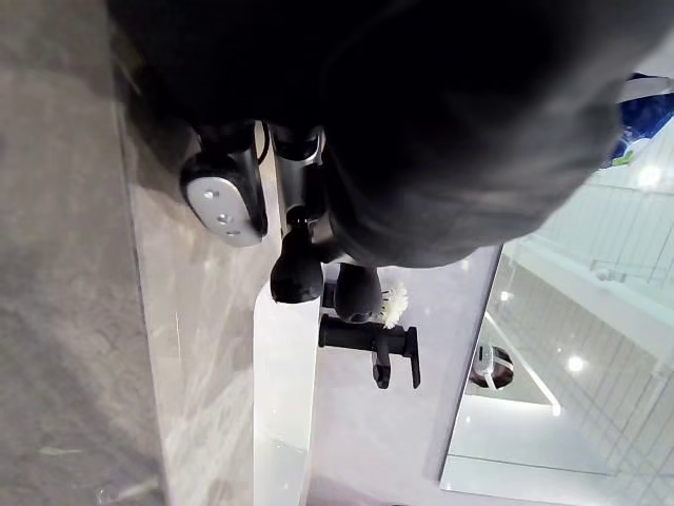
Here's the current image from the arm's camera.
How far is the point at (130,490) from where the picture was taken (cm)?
9.1 cm
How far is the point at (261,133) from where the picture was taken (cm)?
13.8 cm
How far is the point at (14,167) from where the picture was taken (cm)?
6.3 cm
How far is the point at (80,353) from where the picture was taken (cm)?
7.7 cm
